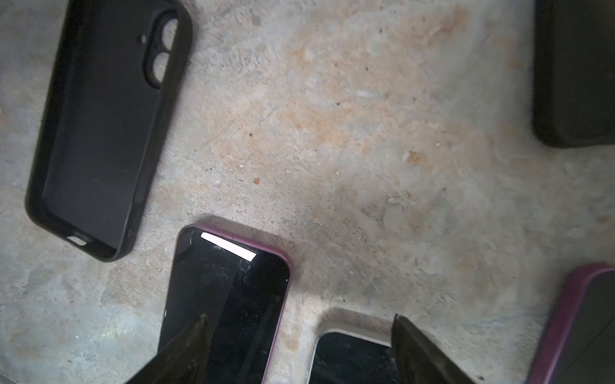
### What side-to-side motion aligns the claw with the purple-edged phone at (231, 274) in cm? Tell me briefly.
Approximately 3.6cm left.

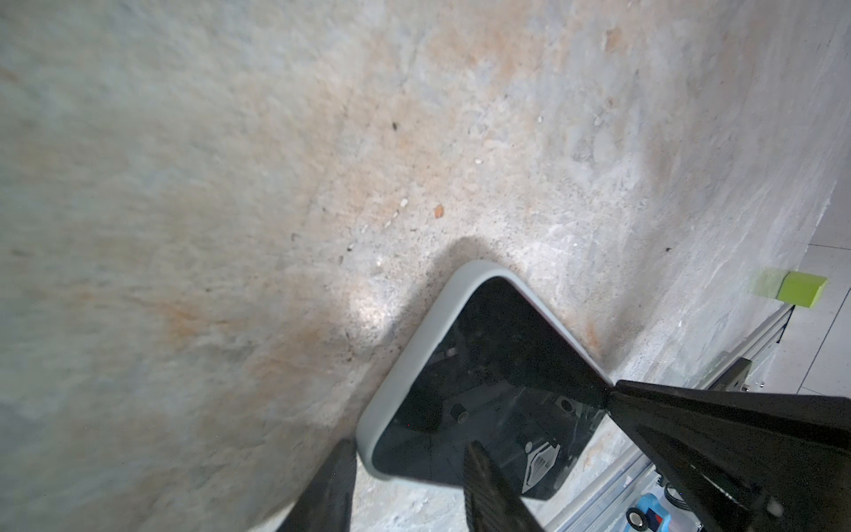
### What side-to-side motion aligns the claw with the phone in cm? Tell me briefly.
Approximately 3.2cm right.

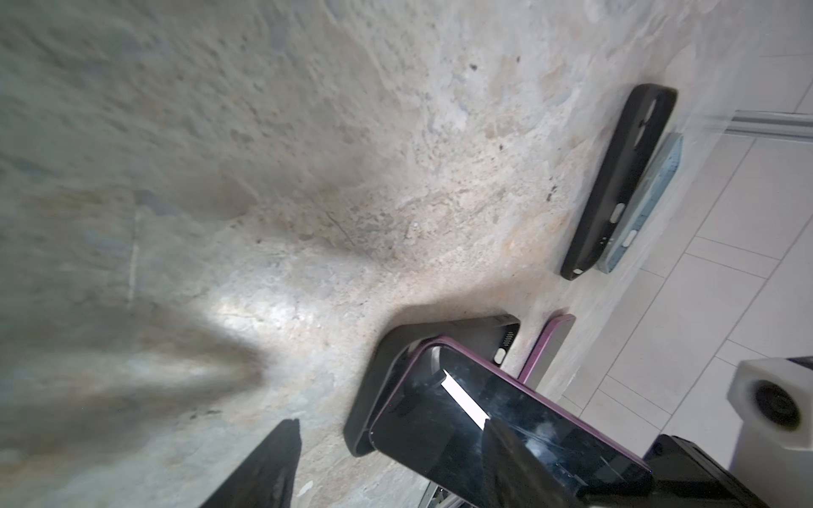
### What side-to-side motion aligns the claw with the black phone case at (628, 155) in cm? Tell me briefly.
Approximately 19.8cm right.

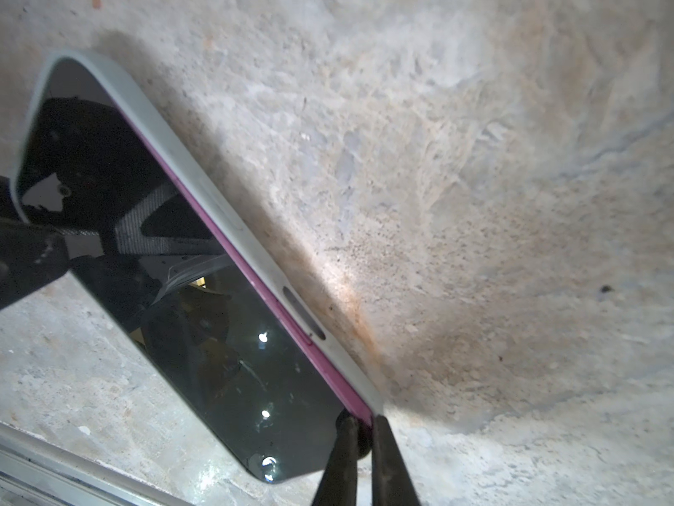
### What side-to-side motion aligns the claw with the phone in cm? Tell me briefly.
Approximately 6.4cm left.

